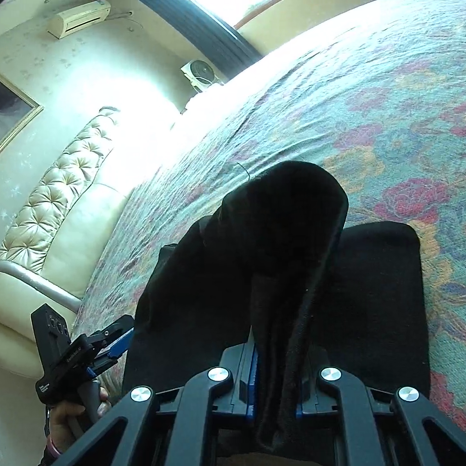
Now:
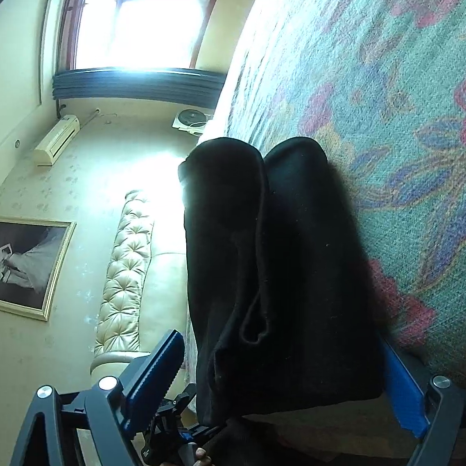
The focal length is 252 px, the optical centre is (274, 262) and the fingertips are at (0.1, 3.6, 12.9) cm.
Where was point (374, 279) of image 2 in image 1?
[437, 388]
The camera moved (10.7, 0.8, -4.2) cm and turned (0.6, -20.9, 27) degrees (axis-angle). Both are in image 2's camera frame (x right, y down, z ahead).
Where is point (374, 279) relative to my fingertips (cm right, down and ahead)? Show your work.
Match in image 1: (437, 388)
Lens distortion: too large to triangulate
Estimated depth ≈ 11.1 cm
Right of the camera ≈ 4.7 cm
Down from the camera ≈ 0.8 cm
Offset = (right, down, depth) − fingertips = (4.7, 0.8, 11.1) − (0.1, 3.6, 12.9) = (4.6, -2.8, -1.8) cm
Would the fingertips close on that exact spot? no
